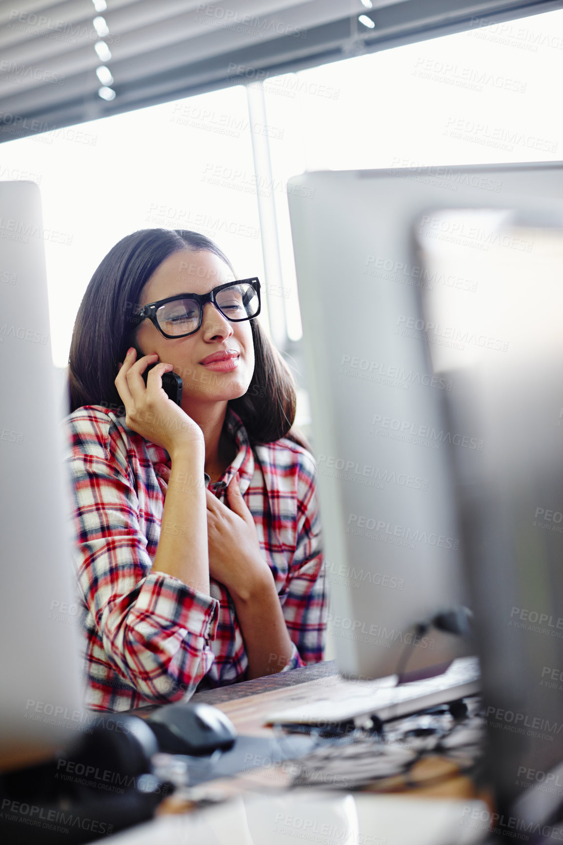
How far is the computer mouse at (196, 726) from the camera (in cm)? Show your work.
Opposite edges: (151, 729), (235, 729)
Actual size ≈ 7.1 cm
Apparent size = 235 − 151 = 84 px
Focal length ≈ 1810 px
Depth = focal length × actual size ÷ apparent size = 1810 × 7.1 ÷ 84 = 153.0 cm
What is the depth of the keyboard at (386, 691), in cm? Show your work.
Opposite edges: (266, 724), (479, 676)
Actual size ≈ 19.3 cm
Apparent size = √((479 − 266)² + (724 − 676)²) = 218 px
Depth = focal length × actual size ÷ apparent size = 1810 × 19.3 ÷ 218 = 160.2 cm
